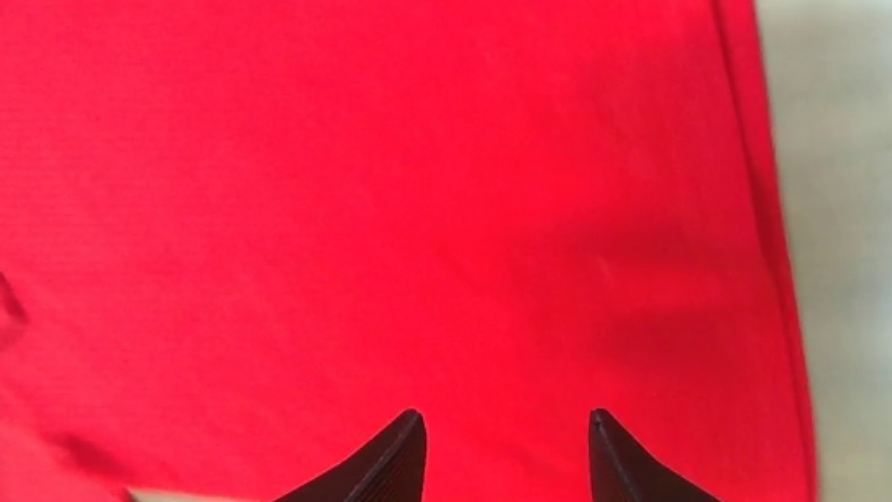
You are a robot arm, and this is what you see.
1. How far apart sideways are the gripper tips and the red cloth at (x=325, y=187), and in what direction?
64 millimeters to the left
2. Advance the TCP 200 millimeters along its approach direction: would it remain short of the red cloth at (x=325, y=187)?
no
